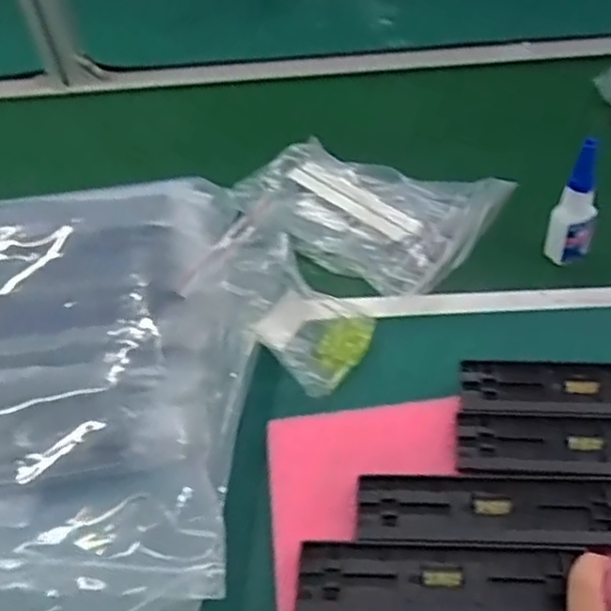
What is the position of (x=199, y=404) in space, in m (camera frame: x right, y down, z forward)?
(-0.072, 0.067, 0.478)

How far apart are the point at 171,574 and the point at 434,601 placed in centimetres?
14.1

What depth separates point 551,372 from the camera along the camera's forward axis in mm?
467

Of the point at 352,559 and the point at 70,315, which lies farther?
the point at 70,315

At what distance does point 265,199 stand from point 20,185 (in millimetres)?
487

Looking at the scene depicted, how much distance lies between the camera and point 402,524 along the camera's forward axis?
1.333 ft

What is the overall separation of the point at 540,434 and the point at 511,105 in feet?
1.67

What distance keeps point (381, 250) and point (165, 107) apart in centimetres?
43.1

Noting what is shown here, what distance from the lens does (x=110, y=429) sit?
464mm

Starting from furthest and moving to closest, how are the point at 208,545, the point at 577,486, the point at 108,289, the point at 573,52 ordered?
1. the point at 573,52
2. the point at 108,289
3. the point at 577,486
4. the point at 208,545

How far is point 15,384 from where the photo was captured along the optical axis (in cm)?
49.4

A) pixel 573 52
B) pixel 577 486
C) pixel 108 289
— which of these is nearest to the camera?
pixel 577 486

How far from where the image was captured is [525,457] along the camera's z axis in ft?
1.41

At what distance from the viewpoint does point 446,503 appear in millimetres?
416

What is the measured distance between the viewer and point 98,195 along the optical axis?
0.55m

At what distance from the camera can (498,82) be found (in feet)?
2.69

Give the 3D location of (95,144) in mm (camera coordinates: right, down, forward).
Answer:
(-278, -214, 926)

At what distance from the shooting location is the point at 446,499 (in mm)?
417

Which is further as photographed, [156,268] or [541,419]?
[156,268]

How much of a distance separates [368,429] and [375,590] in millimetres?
105

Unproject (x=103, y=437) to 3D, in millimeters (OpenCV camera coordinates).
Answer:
(-132, 86, 463)

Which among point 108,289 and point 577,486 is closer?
point 577,486

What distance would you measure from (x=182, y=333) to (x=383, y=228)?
0.708ft
